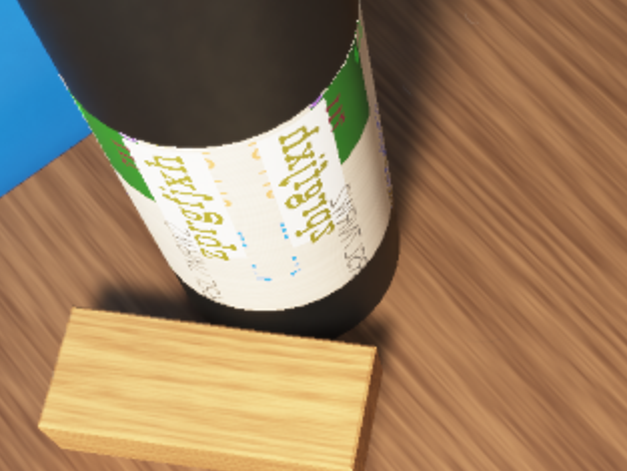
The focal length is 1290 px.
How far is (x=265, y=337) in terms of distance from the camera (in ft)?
1.551

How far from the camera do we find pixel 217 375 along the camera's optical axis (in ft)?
1.538

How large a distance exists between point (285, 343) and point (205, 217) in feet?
0.279

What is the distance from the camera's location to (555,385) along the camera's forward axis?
48.0cm

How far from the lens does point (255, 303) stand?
46.0 cm

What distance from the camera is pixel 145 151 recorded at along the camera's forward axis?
37.1cm

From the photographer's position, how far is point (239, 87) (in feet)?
1.116

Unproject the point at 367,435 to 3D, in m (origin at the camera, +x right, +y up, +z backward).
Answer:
(0.019, -0.073, -0.472)

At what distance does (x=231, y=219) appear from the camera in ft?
1.316

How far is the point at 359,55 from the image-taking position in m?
0.382

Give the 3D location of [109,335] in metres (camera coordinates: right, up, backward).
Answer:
(-0.073, -0.037, -0.482)

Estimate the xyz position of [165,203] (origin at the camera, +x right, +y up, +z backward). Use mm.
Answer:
(-44, 9, -401)

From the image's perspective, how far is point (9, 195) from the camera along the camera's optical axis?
1.795ft
